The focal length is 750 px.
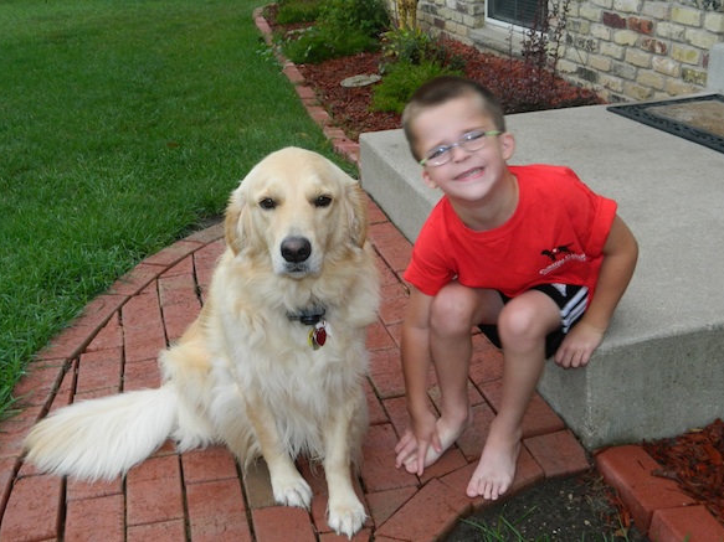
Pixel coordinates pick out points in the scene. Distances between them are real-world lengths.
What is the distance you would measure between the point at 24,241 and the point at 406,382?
104 inches

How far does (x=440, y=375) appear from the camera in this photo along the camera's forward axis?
2.61 meters

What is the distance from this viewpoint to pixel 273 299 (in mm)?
2374

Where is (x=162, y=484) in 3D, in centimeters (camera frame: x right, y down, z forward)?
(-68, 72, 255)

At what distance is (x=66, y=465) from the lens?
257 cm

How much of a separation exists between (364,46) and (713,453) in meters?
7.05

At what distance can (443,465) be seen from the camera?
2.60m

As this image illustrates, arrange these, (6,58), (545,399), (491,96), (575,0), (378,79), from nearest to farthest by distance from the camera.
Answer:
(491,96), (545,399), (575,0), (378,79), (6,58)

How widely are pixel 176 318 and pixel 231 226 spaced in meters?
1.32

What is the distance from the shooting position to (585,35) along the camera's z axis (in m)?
6.07

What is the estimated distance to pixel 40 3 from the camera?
628 inches

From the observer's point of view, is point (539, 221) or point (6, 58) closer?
point (539, 221)

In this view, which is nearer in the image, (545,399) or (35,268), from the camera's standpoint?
(545,399)

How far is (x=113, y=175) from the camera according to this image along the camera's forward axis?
5.22m

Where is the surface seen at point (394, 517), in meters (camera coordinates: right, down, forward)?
(0.10, 0.78, 2.38)

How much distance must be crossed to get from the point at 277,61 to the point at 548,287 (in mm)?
6773

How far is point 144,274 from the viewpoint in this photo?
155 inches

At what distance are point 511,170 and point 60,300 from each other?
233 centimetres

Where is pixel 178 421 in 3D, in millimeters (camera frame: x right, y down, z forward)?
(-667, 545, 2735)

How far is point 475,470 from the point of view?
2.53 m

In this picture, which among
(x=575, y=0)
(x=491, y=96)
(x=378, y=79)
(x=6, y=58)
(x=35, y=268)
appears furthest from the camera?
(x=6, y=58)

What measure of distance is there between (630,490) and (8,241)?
11.4 ft

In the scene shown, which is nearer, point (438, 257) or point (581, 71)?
point (438, 257)
